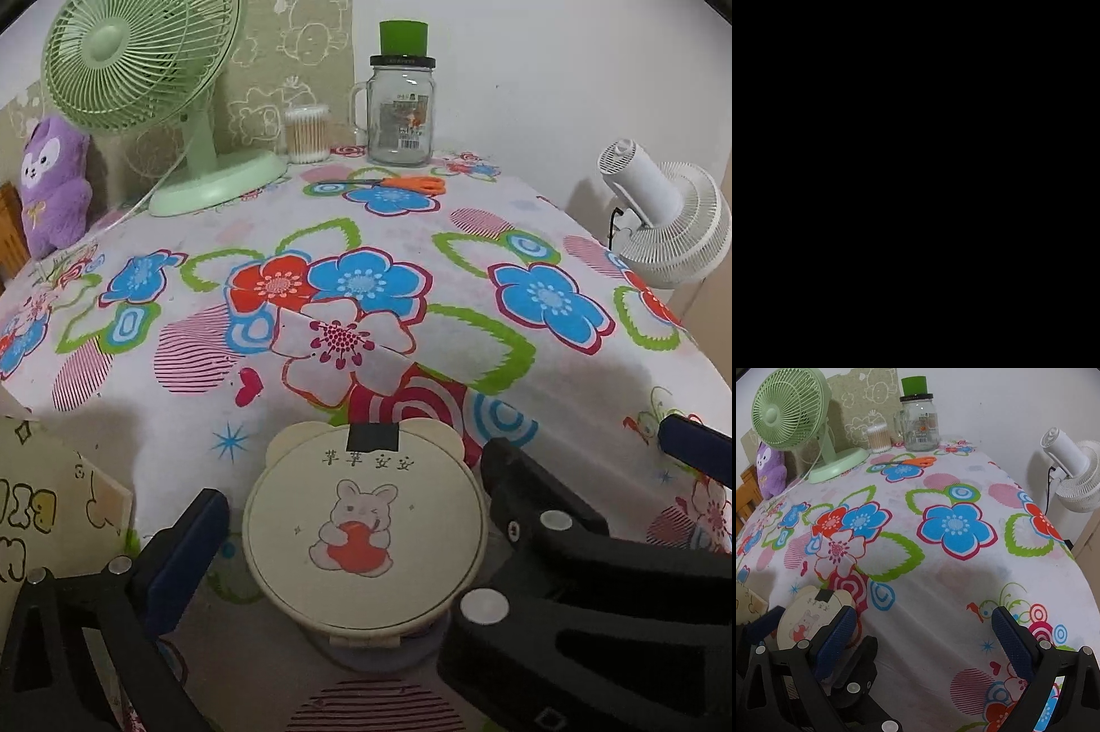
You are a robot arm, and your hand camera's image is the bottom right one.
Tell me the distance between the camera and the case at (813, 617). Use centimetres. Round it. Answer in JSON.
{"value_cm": 11}
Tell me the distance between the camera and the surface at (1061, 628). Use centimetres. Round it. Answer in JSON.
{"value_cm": 9}
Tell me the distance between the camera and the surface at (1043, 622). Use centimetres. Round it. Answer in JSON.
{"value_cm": 10}
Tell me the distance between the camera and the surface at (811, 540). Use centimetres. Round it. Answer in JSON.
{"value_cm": 20}
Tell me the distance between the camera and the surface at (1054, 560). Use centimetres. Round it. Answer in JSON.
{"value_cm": 13}
